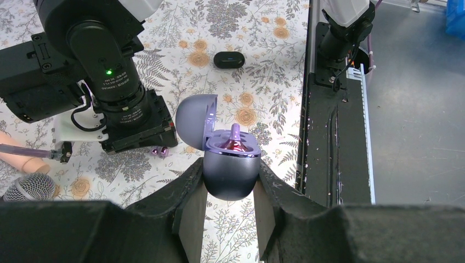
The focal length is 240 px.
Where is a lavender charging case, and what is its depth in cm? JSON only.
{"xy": [231, 166], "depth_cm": 10.4}
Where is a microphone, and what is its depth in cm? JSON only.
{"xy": [33, 187], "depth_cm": 32.9}
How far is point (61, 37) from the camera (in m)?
0.182
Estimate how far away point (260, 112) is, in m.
0.474
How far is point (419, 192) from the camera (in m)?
0.430
